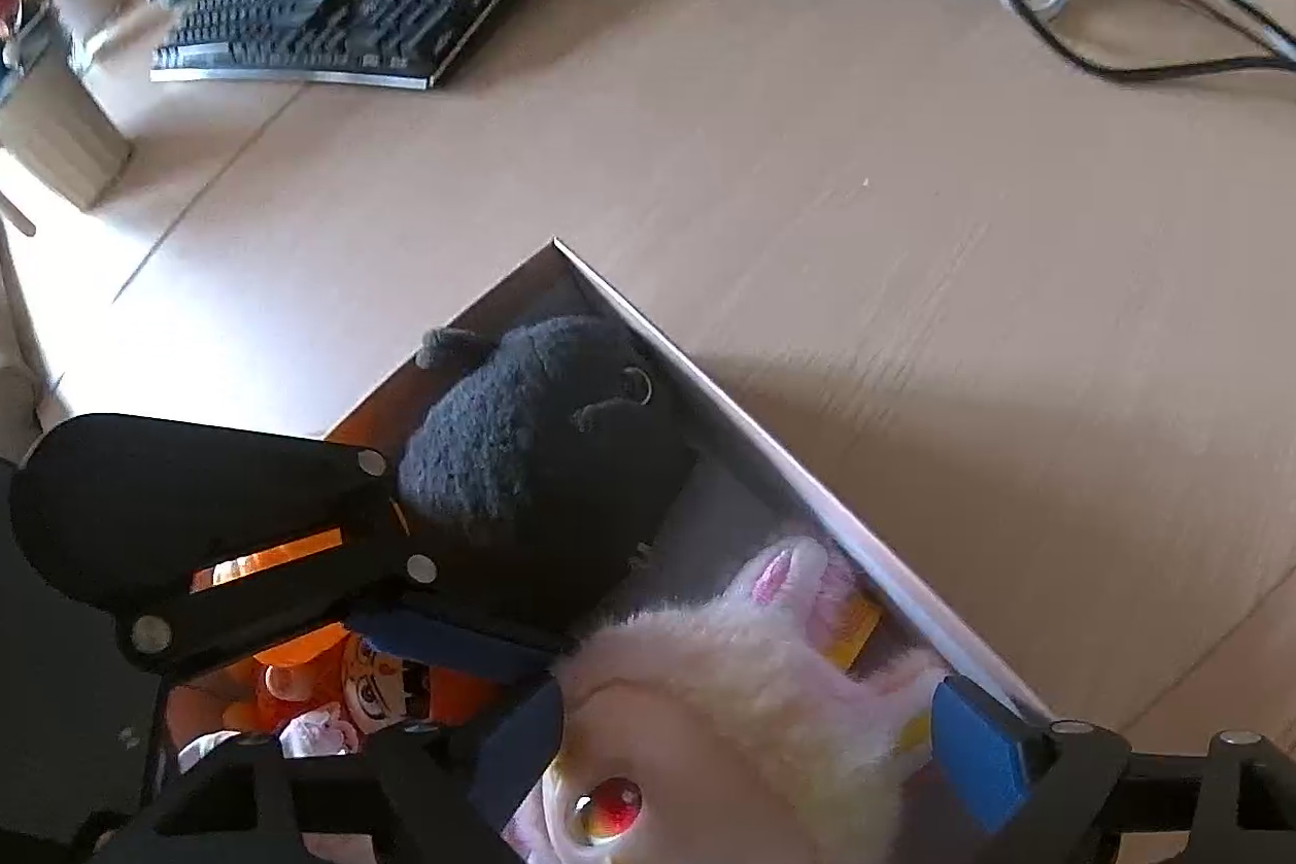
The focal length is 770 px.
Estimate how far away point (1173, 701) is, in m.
0.200
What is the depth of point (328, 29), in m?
0.357
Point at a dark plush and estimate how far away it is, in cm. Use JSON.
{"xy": [538, 478], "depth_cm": 18.5}
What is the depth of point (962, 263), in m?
0.263
